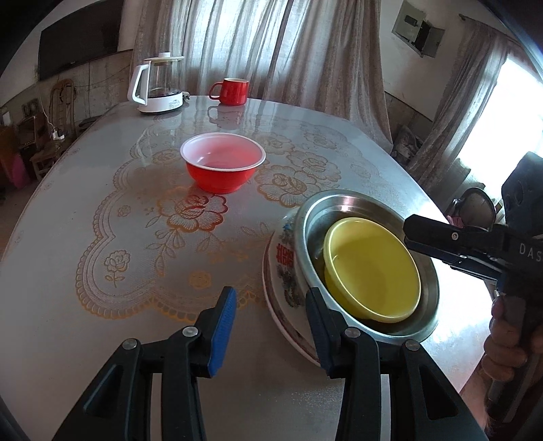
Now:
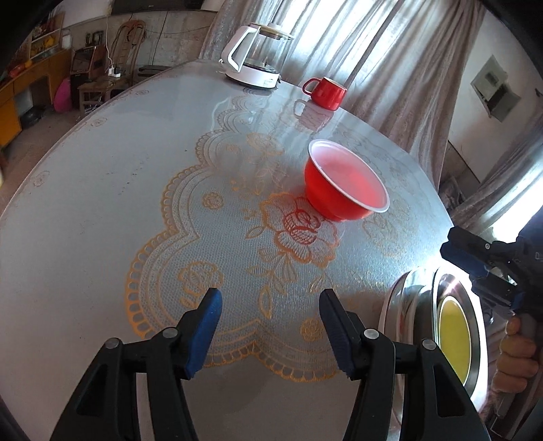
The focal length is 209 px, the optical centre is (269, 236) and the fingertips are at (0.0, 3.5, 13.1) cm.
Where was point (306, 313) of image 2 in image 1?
[194, 268]
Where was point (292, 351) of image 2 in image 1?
[184, 298]
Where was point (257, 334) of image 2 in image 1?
[154, 290]
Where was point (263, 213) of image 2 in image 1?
[159, 207]
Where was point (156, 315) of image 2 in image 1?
[93, 291]
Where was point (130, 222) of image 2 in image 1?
[76, 241]
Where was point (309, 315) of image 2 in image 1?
[197, 269]
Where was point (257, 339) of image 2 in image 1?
[155, 293]
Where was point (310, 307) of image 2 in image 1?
[198, 263]
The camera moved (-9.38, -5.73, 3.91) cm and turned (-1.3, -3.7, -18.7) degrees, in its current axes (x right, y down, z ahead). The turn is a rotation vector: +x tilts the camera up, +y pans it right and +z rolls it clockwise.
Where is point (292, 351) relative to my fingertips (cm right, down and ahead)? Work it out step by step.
Match in image 1: (184, 298)
Lens distortion: too large to triangulate
Depth: about 13.4 cm
Right of the camera: about 1.7 cm
Down from the camera: about 8.3 cm
From the fingertips = (right, down, depth) - fingertips = (1.7, 8.3, 13.4) - (0.0, 3.5, 13.1) = (1.7, 4.8, 0.3) cm
Between the fingers? no
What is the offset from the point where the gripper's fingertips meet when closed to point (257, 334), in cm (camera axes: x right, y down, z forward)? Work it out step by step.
Match in image 1: (154, 290)
Lens distortion: too large to triangulate
Depth: about 13.3 cm
Right of the camera: about -0.9 cm
Down from the camera: about 6.8 cm
From the fingertips = (right, down, depth) - fingertips = (-0.9, 6.8, 13.3) - (0.0, 3.5, 13.1) = (-0.9, 3.3, 0.2) cm
Between the fingers? no
